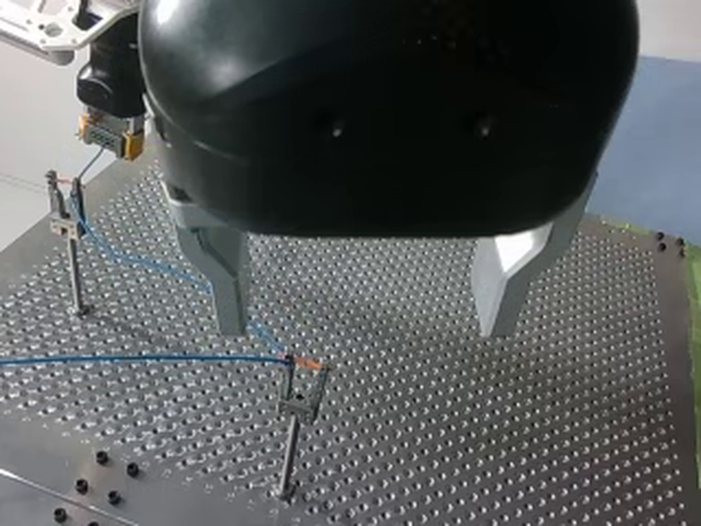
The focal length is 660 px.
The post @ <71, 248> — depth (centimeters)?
65.0 cm from the camera.
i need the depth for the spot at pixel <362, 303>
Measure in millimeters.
It's about 794 mm away.
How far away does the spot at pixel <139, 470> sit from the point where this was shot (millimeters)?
About 567 mm.
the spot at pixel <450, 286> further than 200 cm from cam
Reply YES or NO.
NO.
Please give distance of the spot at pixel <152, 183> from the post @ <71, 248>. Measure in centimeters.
Estimated: 28.3 cm.
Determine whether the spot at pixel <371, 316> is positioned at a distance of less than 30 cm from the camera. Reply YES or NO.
NO.
